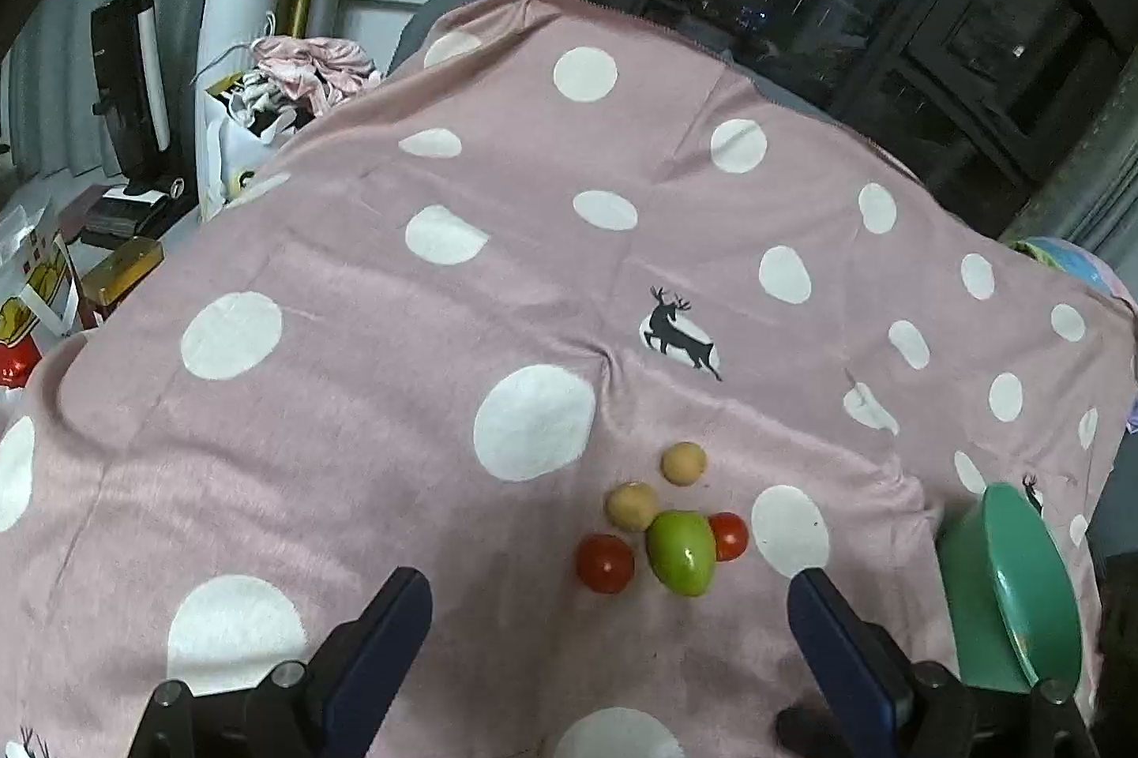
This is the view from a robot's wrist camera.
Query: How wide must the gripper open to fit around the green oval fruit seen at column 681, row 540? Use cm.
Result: roughly 3.4 centimeters
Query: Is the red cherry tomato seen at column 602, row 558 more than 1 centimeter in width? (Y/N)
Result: Y
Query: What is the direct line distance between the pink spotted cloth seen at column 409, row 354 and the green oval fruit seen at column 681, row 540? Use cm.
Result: It's about 18.0 centimeters.
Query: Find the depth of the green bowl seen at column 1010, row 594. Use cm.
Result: The green bowl seen at column 1010, row 594 sits about 23.0 centimeters away.
